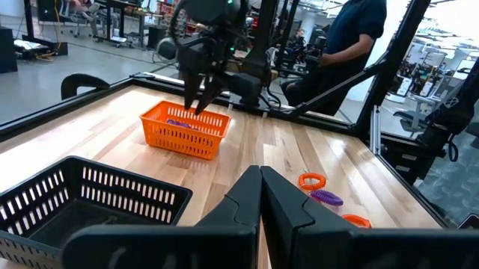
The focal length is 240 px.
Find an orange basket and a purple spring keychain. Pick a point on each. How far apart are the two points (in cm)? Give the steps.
Orange basket: at (195, 141), depth ~ 43.0 cm
Purple spring keychain: at (325, 196), depth ~ 39.7 cm
Difference in the image plane ~ 23.6 cm
Depth difference = 43.0 - 39.7 = 3.3 cm
Distance = sqrt(difference in the image plane**2 + depth difference**2) = sqrt(23.6**2 + 3.3**2) = 23.8 cm
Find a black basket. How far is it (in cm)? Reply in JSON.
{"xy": [82, 193], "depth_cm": 29.3}
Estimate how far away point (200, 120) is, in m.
0.523
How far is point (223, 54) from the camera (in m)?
0.402
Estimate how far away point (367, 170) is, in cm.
56.3
